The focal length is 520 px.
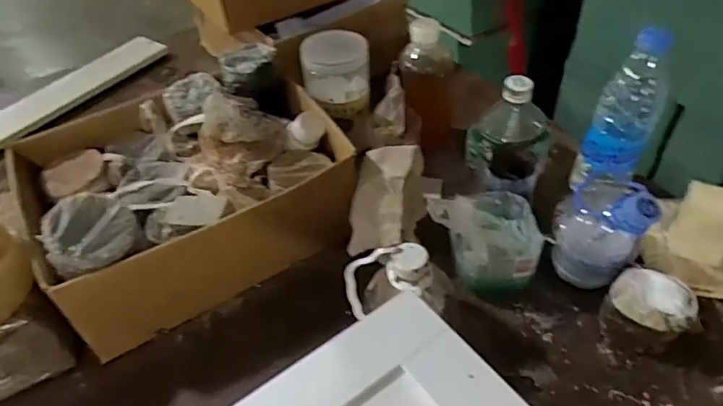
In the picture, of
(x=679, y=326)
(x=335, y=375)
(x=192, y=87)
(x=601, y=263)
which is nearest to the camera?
(x=335, y=375)

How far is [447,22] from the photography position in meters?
1.286

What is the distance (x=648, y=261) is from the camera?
22.06 inches

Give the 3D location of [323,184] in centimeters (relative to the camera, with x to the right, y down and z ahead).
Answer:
(-3.8, -1.9, 53.0)

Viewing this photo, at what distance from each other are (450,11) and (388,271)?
38.96 inches

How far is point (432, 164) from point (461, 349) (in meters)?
0.366

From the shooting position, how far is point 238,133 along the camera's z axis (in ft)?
1.834

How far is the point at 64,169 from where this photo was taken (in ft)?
1.897

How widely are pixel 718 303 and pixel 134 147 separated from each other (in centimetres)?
65.3

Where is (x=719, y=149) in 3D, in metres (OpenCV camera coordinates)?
(0.713, -0.106, 1.044)

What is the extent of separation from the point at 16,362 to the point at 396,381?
34.8 centimetres

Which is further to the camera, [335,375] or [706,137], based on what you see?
[706,137]

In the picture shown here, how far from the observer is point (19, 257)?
1.523ft

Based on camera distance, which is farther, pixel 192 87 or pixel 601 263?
pixel 192 87

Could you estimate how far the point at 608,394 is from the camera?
471mm

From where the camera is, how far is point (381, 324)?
37.4 centimetres

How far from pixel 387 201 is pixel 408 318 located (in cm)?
18.8

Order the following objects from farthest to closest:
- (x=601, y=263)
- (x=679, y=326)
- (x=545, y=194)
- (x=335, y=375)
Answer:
1. (x=545, y=194)
2. (x=601, y=263)
3. (x=679, y=326)
4. (x=335, y=375)

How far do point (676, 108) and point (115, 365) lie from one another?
1109 mm

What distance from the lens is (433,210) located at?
1.679 feet

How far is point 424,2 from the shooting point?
4.148 feet

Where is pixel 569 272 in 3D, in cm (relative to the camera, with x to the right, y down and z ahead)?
(21.1, 7.1, 53.3)

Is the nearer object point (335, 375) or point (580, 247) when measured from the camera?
point (335, 375)
